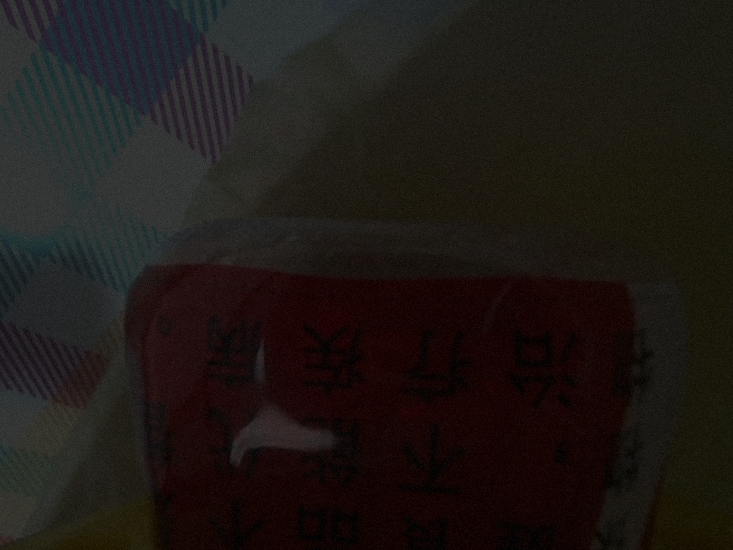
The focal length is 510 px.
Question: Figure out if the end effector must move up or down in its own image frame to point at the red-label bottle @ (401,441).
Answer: up

